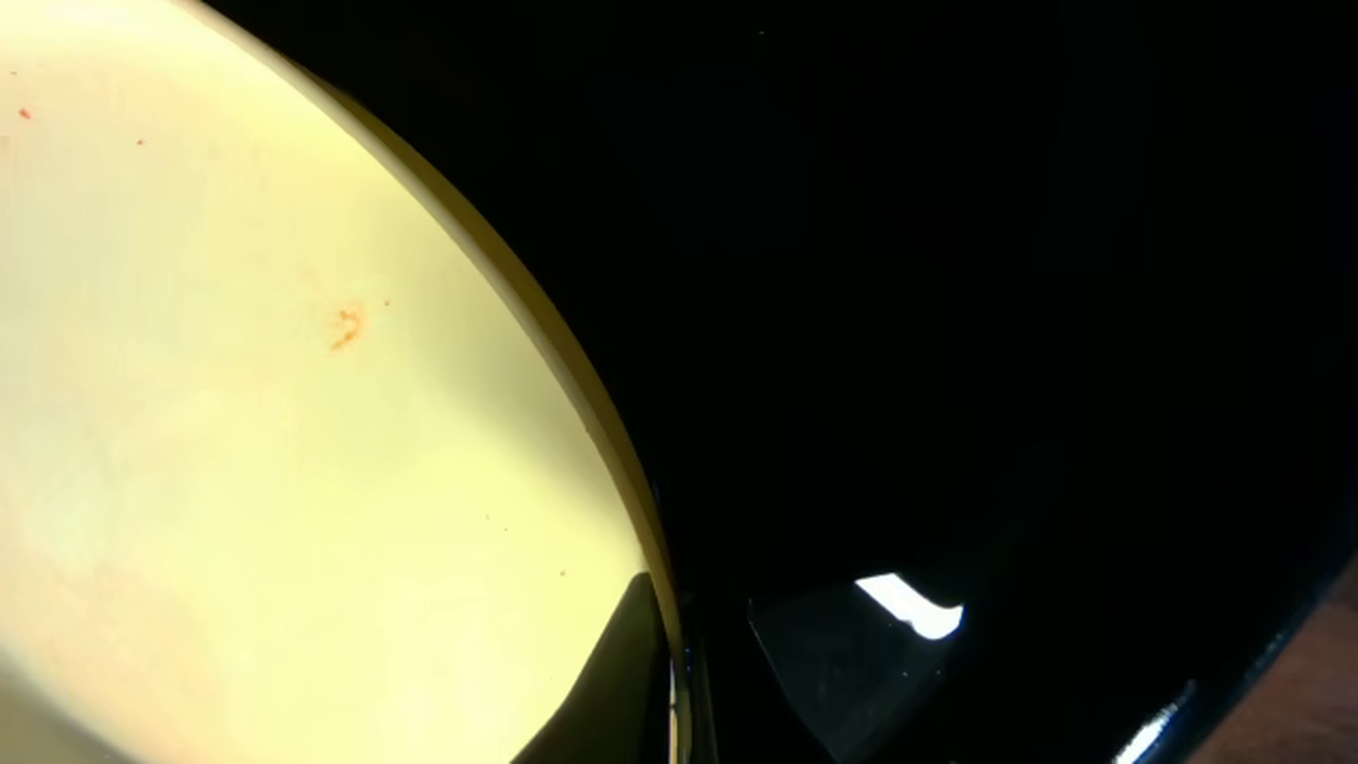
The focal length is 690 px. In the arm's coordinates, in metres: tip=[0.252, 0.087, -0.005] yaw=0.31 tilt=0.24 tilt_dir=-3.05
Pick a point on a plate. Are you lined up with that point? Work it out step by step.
Plate: at (257, 404)
Where the gripper would land: (675, 619)
Error right in the image ≈ -0.064 m
Error up in the image ≈ 0.027 m
Image right, in the arm's axes = (cos(yaw), sin(yaw)) = (cos(0.31), sin(0.31)) = (0.952, 0.305)
Image up, in the arm's axes = (-sin(yaw), cos(yaw)) = (-0.305, 0.952)
Move = error right · image right + error up · image up = -0.064 · (0.952, 0.305) + 0.027 · (-0.305, 0.952) = (-0.069, 0.006) m
Goal = tip + move = (0.252, 0.087) + (-0.069, 0.006) = (0.183, 0.093) m
Length of the move = √((-0.069)² + 0.006²) = 0.069 m
Lined up (within 0.02 m)? 0.069 ≥ 0.02, so no
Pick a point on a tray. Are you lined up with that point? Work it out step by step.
Tray: at (1019, 300)
Where the gripper would land: (675, 619)
Error right in the image ≈ 0.037 m
Error up in the image ≈ 0.049 m
Image right, in the arm's axes = (cos(yaw), sin(yaw)) = (cos(0.31), sin(0.31)) = (0.952, 0.305)
Image up, in the arm's axes = (-sin(yaw), cos(yaw)) = (-0.305, 0.952)
Move = error right · image right + error up · image up = 0.037 · (0.952, 0.305) + 0.049 · (-0.305, 0.952) = (0.020, 0.058) m
Goal = tip + move = (0.252, 0.087) + (0.020, 0.058) = (0.272, 0.145) m
Length of the move = √(0.020² + 0.058²) = 0.061 m
Lined up (within 0.02 m)? 0.061 ≥ 0.02, so no
